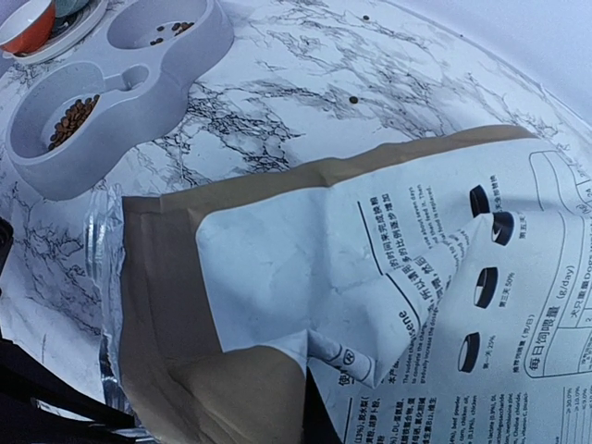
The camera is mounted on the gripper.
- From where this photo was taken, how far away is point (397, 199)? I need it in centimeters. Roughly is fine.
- about 12 centimeters
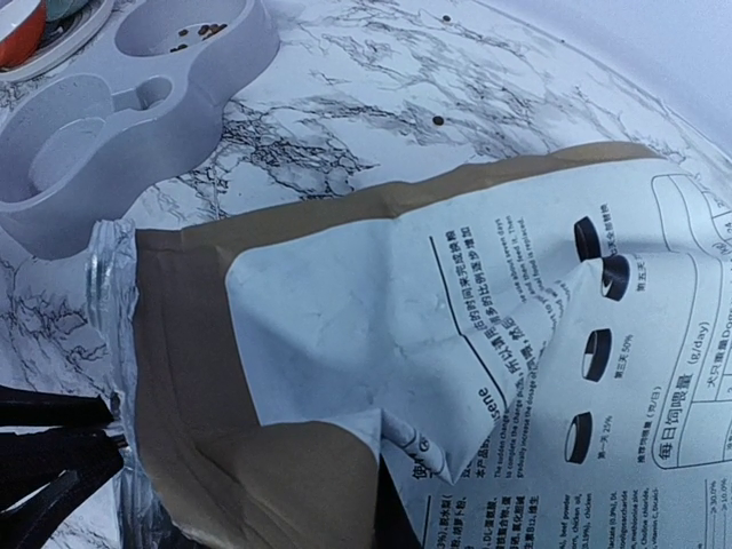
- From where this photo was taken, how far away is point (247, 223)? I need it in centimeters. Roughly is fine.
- about 11 centimeters
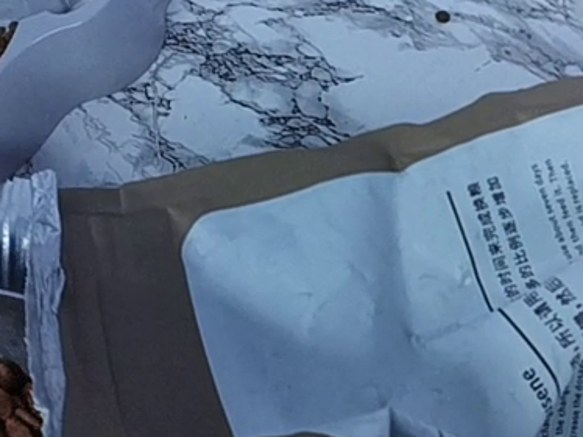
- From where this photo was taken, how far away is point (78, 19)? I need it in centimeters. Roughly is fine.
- about 26 centimeters
